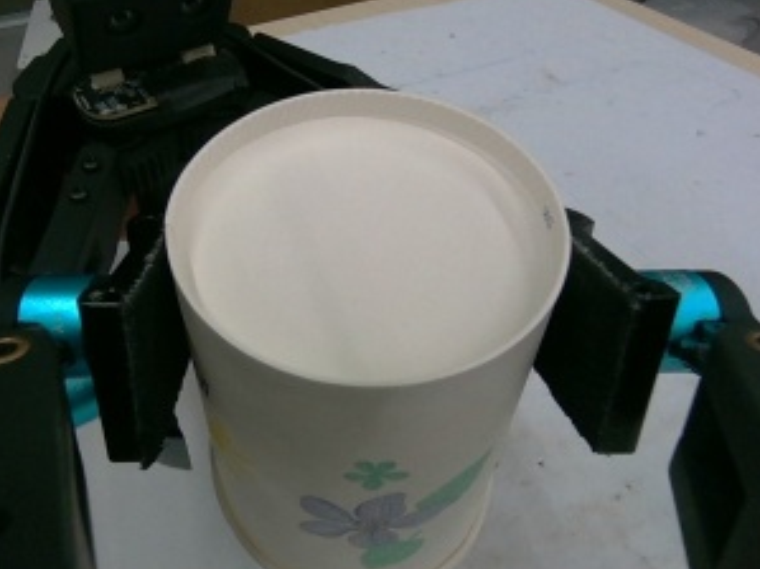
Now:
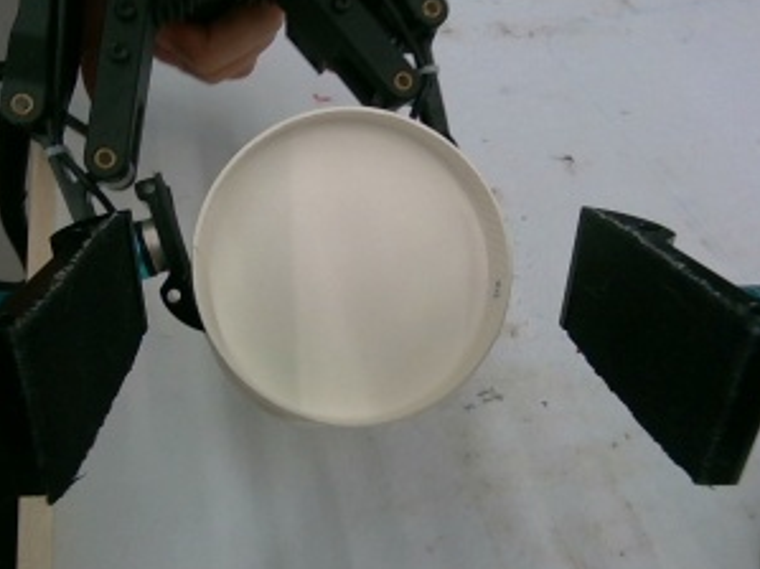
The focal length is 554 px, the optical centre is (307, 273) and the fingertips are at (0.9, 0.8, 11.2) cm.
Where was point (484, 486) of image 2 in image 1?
[493, 560]
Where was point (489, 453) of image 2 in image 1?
[494, 523]
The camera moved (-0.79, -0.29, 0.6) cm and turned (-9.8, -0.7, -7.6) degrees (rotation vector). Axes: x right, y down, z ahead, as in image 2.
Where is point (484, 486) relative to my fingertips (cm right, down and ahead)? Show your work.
In image 1: (493, 560)
Lens distortion: small
Without the rotation = (493, 560) rotated by (9.8, 0.7, 7.6) degrees = (456, 470)
Shift in x = 456 − 484 = -28 px
Pixels from centre = 456 − 307 = 149 px
Depth = (focal length × move right − pixels from centre × move ahead) ÷ shift = (554 × (-0.79) − 149 × 0.6) ÷ (-28) = (-437.66 − 89.4) ÷ (-28) = -527.06 ÷ (-28) = 18.8 cm
Right of the camera = (x − centre x) × depth ÷ focal length = (484 − 307) × 18.8 ÷ 554 = 6.0 cm
Down from the camera = (y − centre y) × depth ÷ focal length = (486 − 273) × 18.8 ÷ 554 = 7.2 cm
From the fingertips = (right, down, depth) − fingertips = (6.0, 7.2, 18.8) − (0.9, 0.8, 11.2) = (5.1, 6.4, 7.6) cm
Would closing now pinch that exact spot? no
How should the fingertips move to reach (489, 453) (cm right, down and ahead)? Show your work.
In image 1: (494, 523)
Lens distortion: small
Without the rotation = (494, 523) rotated by (9.8, 0.7, 7.6) degrees = (463, 438)
Shift in x = 463 − 489 = -26 px
Pixels from centre = 463 − 307 = 156 px
Depth = (focal length × move right − pixels from centre × move ahead) ÷ shift = (554 × (-0.79) − 156 × 0.6) ÷ (-26) = (-437.66 − 93.6) ÷ (-26) = -531.26 ÷ (-26) = 20.4 cm
Right of the camera = (x − centre x) × depth ÷ focal length = (489 − 307) × 20.4 ÷ 554 = 6.7 cm
Down from the camera = (y − centre y) × depth ÷ focal length = (453 − 273) × 20.4 ÷ 554 = 6.6 cm
From the fingertips = (right, down, depth) − fingertips = (6.7, 6.6, 20.4) − (0.9, 0.8, 11.2) = (5.8, 5.8, 9.2) cm
Would closing now pinch that exact spot? no
